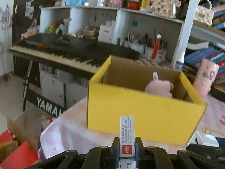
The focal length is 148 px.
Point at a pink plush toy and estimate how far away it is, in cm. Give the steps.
Position in the image: (160, 88)
Opposite edges: (150, 82), (170, 93)
Span in the image = √((170 − 150)² + (93 − 82)²) = 23 px
True span ≈ 6.1 cm
Distance from the camera = focal length × true span / span in the image = 148 × 6.1 / 23 = 39.3 cm
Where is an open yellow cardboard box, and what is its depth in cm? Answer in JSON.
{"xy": [144, 113], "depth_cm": 28.5}
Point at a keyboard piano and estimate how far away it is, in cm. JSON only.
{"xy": [69, 51], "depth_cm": 72.7}
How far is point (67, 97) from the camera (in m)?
1.21
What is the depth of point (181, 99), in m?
0.40
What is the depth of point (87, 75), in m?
0.58
